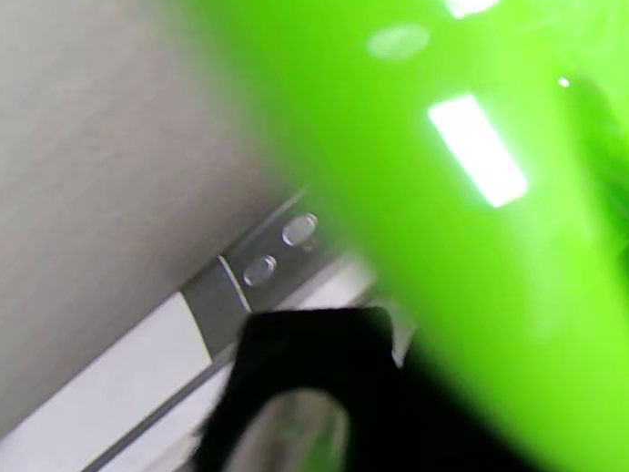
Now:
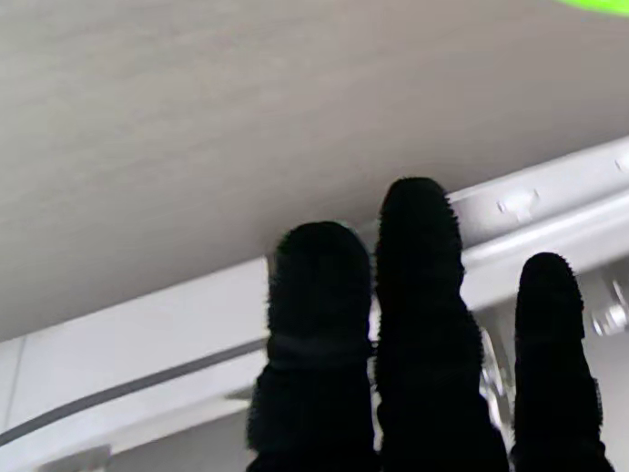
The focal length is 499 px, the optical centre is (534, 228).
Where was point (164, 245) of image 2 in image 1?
[58, 316]
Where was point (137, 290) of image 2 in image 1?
[72, 366]
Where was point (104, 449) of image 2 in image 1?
out of view
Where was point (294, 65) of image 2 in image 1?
[21, 79]
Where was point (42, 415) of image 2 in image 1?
out of view
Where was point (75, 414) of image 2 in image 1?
out of view
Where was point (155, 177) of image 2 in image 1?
out of view
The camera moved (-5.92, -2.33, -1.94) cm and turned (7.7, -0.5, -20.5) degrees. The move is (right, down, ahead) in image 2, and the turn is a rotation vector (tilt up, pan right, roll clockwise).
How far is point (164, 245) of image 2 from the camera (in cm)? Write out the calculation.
In image 1: (58, 316)
Lens distortion: too large to triangulate
Depth ≈ 33.0 cm
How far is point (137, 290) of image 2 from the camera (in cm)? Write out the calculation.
In image 1: (72, 366)
Lens distortion: too large to triangulate
Depth ≈ 38.2 cm
